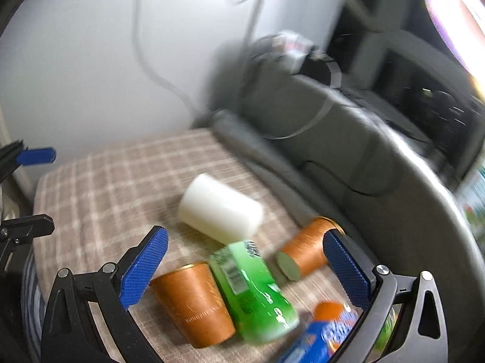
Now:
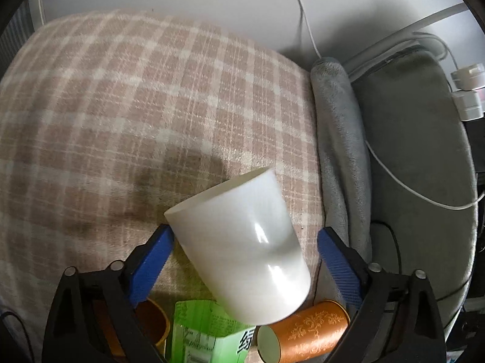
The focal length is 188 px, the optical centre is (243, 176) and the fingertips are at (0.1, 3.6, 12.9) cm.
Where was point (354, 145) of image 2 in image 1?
[254, 142]
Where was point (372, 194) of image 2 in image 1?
[288, 156]
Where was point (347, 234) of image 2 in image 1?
[287, 184]
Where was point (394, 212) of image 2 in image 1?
[305, 152]
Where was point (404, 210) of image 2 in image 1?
[306, 146]
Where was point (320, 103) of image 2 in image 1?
[225, 138]
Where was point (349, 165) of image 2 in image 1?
[258, 153]
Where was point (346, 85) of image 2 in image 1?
[233, 118]
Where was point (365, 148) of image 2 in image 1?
[262, 139]
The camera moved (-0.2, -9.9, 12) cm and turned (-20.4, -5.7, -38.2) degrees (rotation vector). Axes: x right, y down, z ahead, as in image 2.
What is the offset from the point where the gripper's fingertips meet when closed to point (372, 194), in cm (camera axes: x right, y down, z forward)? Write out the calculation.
In image 1: (288, 156)
Lens distortion: large, but it mostly cancels out here
With the camera's turn undone = (288, 156) rotated by (20.4, 5.7, 38.2) degrees = (337, 130)
Parallax in y = 130 − 194 = -64 px
Pixels from centre = 130 − 176 = -46 px
Depth = (focal length × move down − pixels from centre × move ahead) / parallax = (188 × (-9.9) − (-46) × 12) / (-64) = (-1861.2 − (-552)) / (-64) = -1309.2 / (-64) = 20.5 cm
Right of the camera ≈ 17.0 cm
Down from the camera ≈ 2.4 cm
Offset = (right, down, depth) − fingertips = (17.0, 2.4, 20.5) − (0.1, 3.6, 12.9) = (16.9, -1.2, 7.6) cm
Would closing now pinch that exact spot? no
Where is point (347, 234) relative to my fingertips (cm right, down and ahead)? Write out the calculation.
In image 1: (287, 184)
Lens distortion: too large to triangulate
Depth ≈ 17.7 cm
Right of the camera ≈ 11.4 cm
Down from the camera ≈ 6.4 cm
Offset = (right, down, depth) − fingertips = (11.4, 6.4, 17.7) − (0.1, 3.6, 12.9) = (11.3, 2.8, 4.8) cm
Would closing now pinch that exact spot? no
